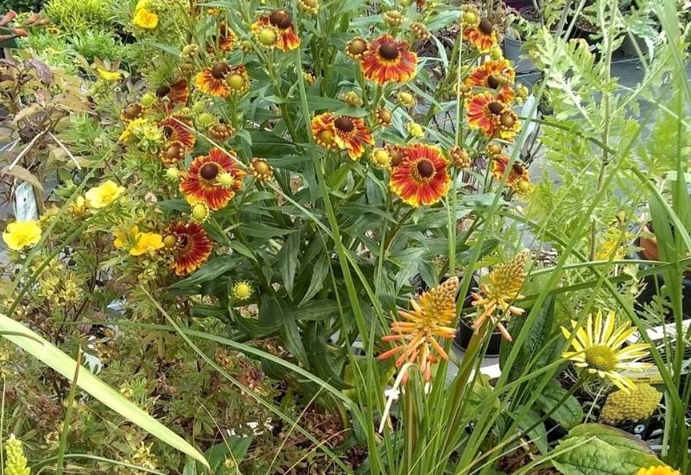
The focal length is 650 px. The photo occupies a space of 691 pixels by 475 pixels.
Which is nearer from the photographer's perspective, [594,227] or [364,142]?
[364,142]

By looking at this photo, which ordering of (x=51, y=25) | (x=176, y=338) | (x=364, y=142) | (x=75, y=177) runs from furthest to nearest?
(x=51, y=25)
(x=75, y=177)
(x=176, y=338)
(x=364, y=142)

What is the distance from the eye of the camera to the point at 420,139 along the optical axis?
73cm

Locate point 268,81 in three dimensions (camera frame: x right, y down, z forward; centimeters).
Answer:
(-8, -17, 69)

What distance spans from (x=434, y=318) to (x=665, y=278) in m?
0.34

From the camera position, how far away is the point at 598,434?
652mm

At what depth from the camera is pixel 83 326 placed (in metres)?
0.87

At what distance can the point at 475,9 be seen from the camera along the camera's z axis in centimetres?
72

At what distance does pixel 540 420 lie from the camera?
0.66 m

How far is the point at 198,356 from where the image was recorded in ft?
2.51

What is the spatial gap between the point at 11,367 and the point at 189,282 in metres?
0.24

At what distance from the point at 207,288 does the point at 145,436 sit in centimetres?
17

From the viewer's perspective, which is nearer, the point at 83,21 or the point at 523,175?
the point at 523,175

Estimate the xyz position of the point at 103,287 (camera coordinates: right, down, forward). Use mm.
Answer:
(-314, 64, 840)

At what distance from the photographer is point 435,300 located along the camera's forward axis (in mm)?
407

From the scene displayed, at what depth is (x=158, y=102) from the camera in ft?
2.37

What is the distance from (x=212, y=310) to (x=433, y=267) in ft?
0.87

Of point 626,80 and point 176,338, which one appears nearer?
point 176,338

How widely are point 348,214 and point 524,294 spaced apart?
0.21 m

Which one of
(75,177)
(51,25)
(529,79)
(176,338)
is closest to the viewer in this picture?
(176,338)

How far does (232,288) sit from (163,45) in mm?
276

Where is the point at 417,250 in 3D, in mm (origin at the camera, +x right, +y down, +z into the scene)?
(80, 14, 721)

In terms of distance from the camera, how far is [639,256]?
1380 mm
